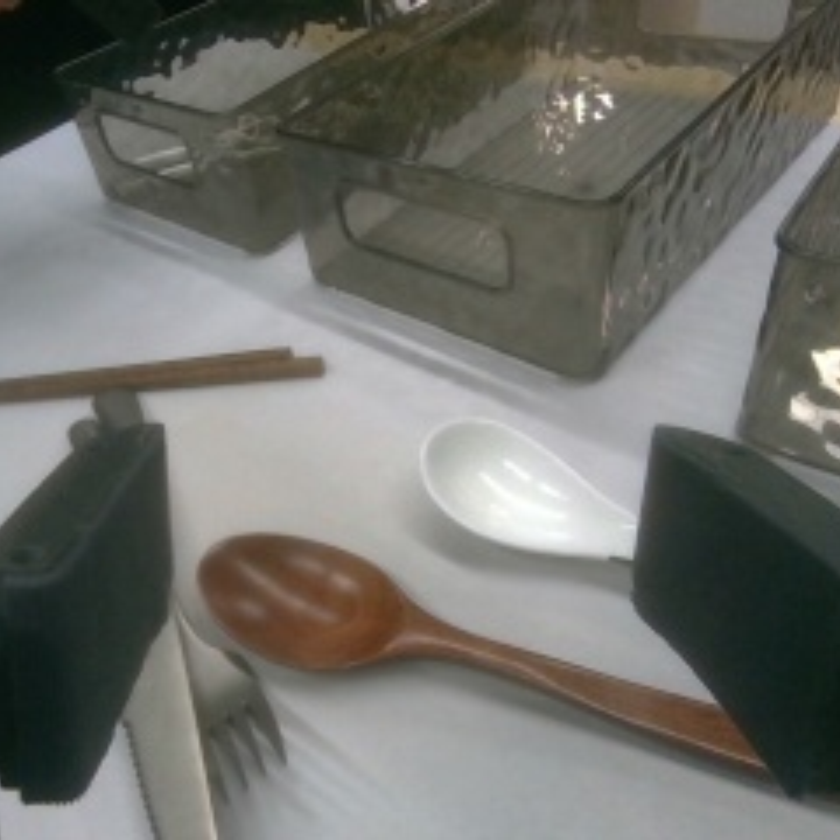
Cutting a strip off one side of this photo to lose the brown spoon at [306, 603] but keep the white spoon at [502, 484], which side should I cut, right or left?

left

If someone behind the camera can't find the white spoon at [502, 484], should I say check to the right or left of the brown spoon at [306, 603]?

right

